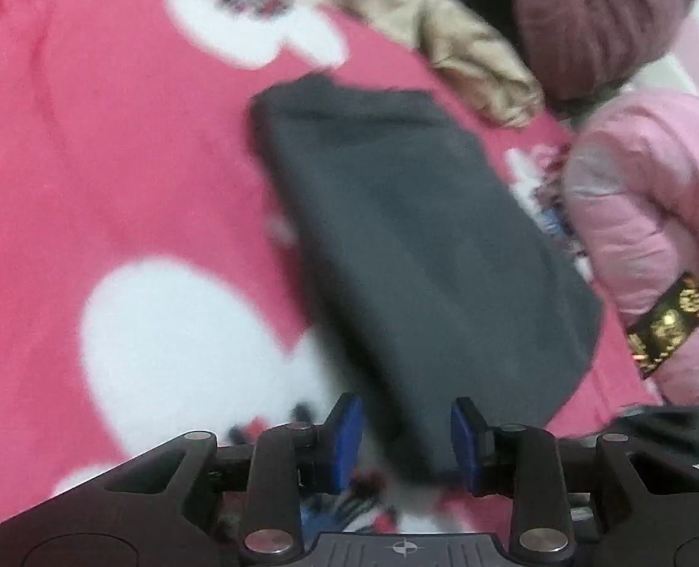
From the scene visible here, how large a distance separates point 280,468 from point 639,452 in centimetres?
7.2

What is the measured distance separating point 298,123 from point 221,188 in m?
0.054

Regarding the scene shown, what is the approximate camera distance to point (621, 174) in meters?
0.517

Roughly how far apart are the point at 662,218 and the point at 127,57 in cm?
62.8

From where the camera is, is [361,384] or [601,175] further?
[601,175]

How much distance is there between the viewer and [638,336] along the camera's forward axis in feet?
1.809

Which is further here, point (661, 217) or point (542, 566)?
point (661, 217)

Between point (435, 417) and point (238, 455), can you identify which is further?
point (435, 417)

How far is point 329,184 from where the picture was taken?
0.226 metres

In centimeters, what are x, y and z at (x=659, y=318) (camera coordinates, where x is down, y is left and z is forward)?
(4.3, -42.3, 53.9)

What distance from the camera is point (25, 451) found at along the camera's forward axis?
4.40 inches

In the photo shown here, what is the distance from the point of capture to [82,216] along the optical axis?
160 millimetres

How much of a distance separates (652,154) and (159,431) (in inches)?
23.31

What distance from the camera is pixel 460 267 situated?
0.268 m

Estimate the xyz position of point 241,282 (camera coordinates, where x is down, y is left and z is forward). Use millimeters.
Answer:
(-1, 47, 201)

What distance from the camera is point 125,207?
0.578 feet

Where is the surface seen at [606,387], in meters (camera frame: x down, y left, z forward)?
(0.107, -0.266, 0.426)

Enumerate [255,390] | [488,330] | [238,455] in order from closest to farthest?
[238,455] < [255,390] < [488,330]

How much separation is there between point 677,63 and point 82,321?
5.624 feet

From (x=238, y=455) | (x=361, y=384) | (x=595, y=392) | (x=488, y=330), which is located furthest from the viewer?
(x=595, y=392)

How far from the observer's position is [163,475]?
84 millimetres

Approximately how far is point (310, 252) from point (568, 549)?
178 millimetres

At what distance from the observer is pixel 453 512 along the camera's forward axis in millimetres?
217
